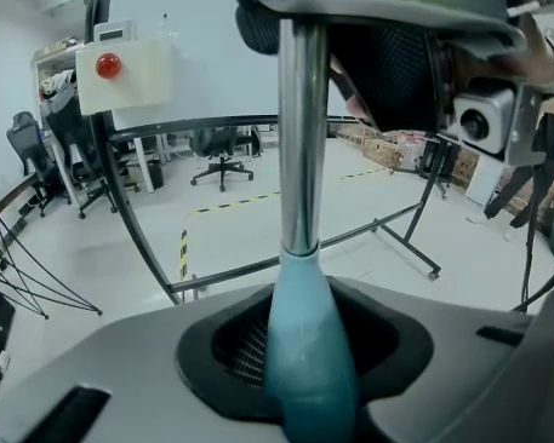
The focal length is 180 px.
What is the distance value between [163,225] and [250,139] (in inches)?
44.07

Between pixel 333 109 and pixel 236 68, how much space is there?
234mm

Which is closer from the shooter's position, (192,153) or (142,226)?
(142,226)

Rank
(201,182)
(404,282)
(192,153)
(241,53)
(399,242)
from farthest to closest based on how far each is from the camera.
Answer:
(192,153) > (201,182) > (399,242) > (404,282) > (241,53)

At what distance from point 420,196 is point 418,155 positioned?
0.85 metres

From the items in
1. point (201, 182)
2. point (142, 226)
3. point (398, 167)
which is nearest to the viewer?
point (142, 226)

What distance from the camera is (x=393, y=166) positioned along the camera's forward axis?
85.46 inches

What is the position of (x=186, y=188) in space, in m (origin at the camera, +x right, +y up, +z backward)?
(-0.936, 0.317, -1.774)

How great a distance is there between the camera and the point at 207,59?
0.23m

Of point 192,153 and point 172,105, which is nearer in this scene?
point 172,105

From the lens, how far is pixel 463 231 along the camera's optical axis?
1.11 m

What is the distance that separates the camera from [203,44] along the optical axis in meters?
0.21

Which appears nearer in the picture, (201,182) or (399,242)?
(399,242)

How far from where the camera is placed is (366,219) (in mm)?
1341

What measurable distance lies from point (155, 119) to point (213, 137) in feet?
4.42

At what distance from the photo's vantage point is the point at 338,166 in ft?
7.37

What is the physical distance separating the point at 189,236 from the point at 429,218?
1939 mm

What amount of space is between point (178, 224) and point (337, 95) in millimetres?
1366

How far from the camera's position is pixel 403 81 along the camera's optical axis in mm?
62

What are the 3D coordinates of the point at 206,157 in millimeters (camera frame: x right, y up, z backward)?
(-1000, 859, -2388)

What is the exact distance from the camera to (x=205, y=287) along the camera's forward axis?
0.93 meters

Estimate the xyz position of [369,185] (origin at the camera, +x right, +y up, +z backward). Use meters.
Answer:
(1.005, 0.372, -1.806)

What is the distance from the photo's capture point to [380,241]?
1138mm
